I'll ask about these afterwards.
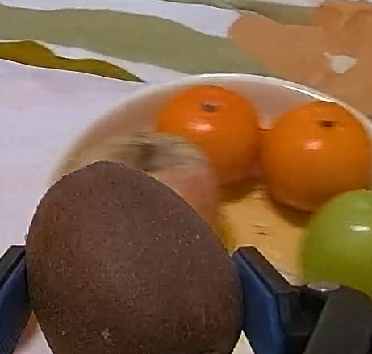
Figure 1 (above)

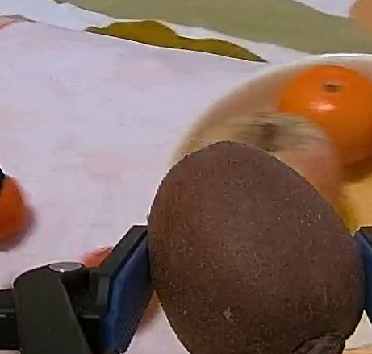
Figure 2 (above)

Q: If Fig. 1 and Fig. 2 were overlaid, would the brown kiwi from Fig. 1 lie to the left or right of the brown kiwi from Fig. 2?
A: left
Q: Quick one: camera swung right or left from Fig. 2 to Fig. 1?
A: right
